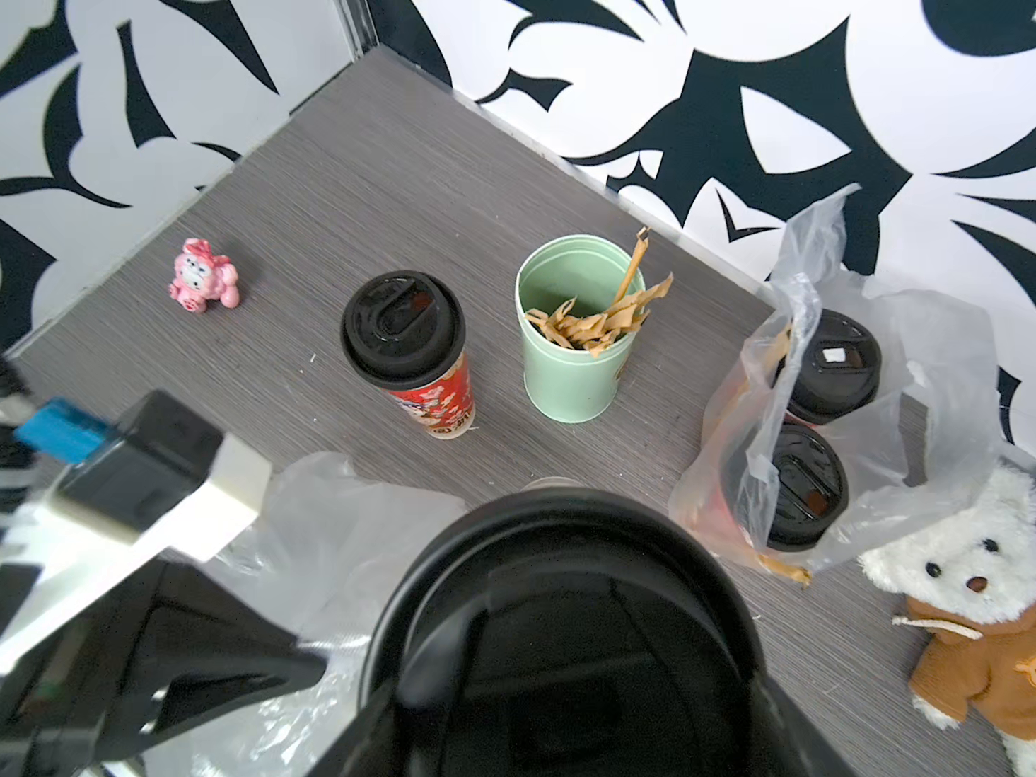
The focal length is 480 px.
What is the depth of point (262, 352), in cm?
51.5
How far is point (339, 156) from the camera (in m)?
0.598
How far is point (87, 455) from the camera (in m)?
0.145
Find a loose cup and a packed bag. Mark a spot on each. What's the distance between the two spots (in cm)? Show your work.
Loose cup: at (407, 338), depth ≈ 33.9 cm
Packed bag: at (885, 411), depth ≈ 32.9 cm
Gap across the image ≈ 33.8 cm
Depth gap = 33.9 − 32.9 = 1.0 cm
Total distance = √(gap across the image² + depth gap²) = √(33.8² + 1.0²) = 33.8 cm
